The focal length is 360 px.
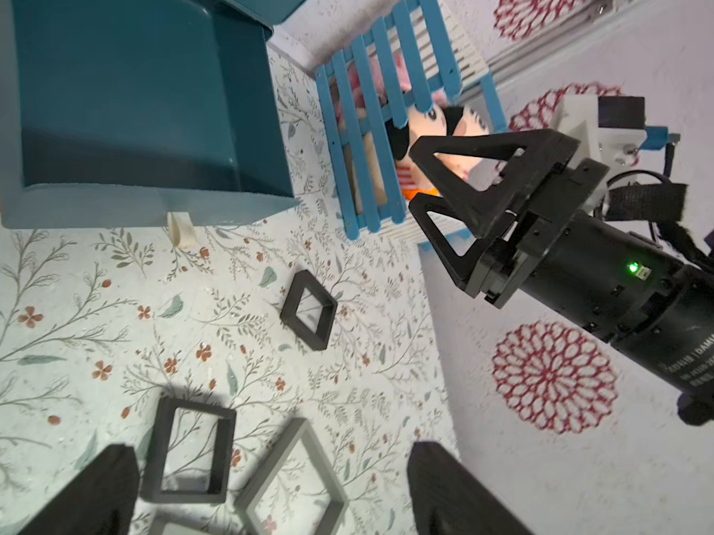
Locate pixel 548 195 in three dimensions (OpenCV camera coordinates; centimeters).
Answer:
(10.7, -4.0, 23.7)

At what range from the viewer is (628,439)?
673 millimetres

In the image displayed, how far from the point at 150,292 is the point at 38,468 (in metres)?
0.137

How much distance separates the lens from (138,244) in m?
0.285

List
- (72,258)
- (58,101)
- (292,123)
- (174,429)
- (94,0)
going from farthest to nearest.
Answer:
(292,123), (174,429), (72,258), (94,0), (58,101)

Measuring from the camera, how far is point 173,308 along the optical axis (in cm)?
30.2

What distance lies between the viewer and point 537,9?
66.4 centimetres

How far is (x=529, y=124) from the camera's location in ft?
2.542

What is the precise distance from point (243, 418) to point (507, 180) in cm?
29.4

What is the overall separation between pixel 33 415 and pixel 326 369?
1.030 feet

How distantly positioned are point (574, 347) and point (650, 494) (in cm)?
21.2

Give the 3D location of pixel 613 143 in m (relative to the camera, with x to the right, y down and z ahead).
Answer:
(0.171, -0.081, 0.289)

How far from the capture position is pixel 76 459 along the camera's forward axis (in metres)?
0.218

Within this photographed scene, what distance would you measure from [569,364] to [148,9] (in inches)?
30.28

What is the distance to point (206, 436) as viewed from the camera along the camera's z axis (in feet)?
1.004

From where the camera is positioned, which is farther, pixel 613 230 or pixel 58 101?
pixel 613 230

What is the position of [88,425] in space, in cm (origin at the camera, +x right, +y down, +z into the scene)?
(-19.3, 10.8, 22.8)

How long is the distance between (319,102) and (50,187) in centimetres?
52.4

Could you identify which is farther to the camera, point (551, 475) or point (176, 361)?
point (551, 475)

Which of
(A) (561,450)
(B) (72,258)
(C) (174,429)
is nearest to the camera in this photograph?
(B) (72,258)

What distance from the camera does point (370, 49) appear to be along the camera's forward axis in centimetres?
58.6

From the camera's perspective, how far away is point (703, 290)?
233 mm

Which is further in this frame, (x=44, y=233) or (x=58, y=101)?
(x=44, y=233)
